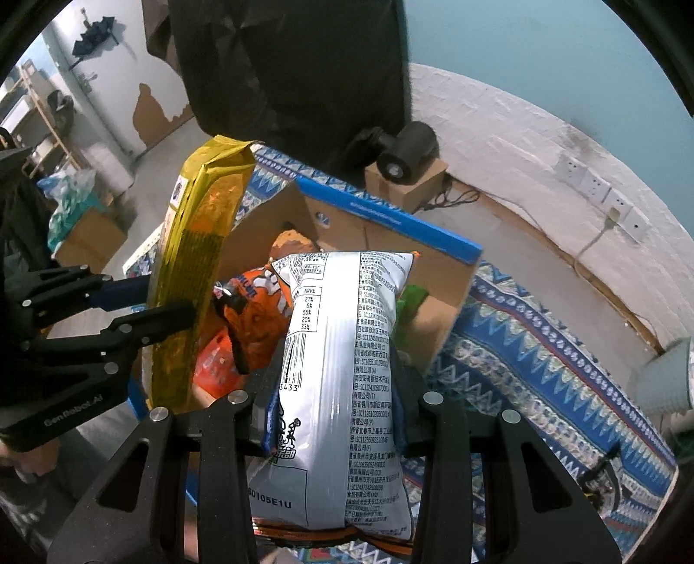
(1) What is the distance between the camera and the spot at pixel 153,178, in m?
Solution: 1.391 metres
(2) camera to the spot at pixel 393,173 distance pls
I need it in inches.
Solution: 28.9 inches
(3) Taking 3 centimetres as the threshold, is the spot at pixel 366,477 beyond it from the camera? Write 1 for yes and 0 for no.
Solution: 1
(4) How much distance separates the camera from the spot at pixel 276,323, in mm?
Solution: 256 millimetres
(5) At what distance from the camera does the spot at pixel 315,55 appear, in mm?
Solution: 433 millimetres
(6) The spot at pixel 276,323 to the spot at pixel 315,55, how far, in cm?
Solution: 56.4 centimetres
